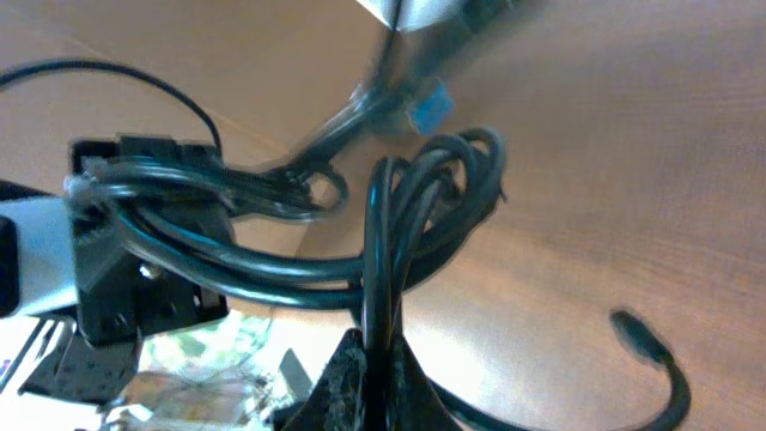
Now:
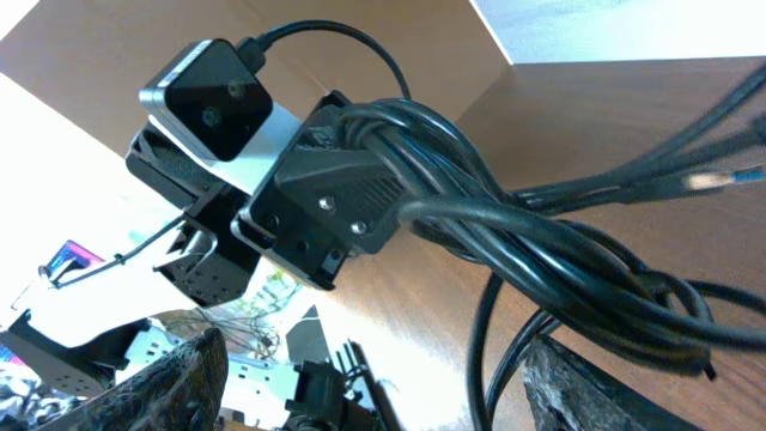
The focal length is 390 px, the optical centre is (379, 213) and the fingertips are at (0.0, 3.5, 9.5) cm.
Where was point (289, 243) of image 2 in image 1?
[151, 319]
